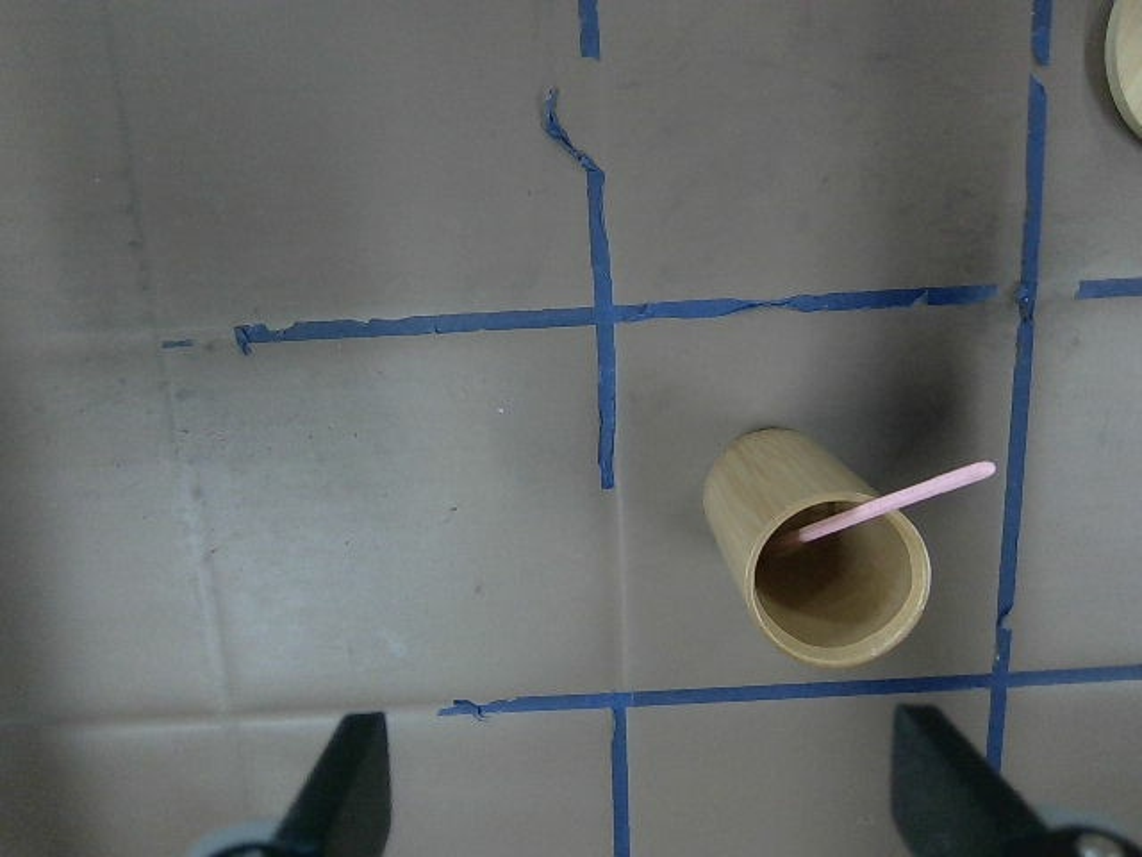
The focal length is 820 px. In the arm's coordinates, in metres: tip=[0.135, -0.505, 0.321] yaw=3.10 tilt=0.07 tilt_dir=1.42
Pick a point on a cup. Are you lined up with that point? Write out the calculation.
Cup: pixel (843, 597)
Where the gripper would land: (601, 441)
Offset right in the image ~ 0.122 m
Offset up in the image ~ -0.071 m
Image right, in the arm's axes = (cos(yaw), sin(yaw)) = (cos(3.10), sin(3.10)) = (-0.999, 0.042)
Image up, in the arm's axes = (-sin(yaw), cos(yaw)) = (-0.042, -0.999)
Move = offset right * image right + offset up * image up = 0.122 * (-0.999, 0.042) + (-0.071) * (-0.042, -0.999) = (-0.119, 0.076) m
Target = tip + move = (0.135, -0.505) + (-0.119, 0.076) = (0.016, -0.429) m
Length of the move = sqrt((-0.119)**2 + 0.076**2) = 0.141 m
Lined up (within 0.02 m)? 0.141 >= 0.02, so no
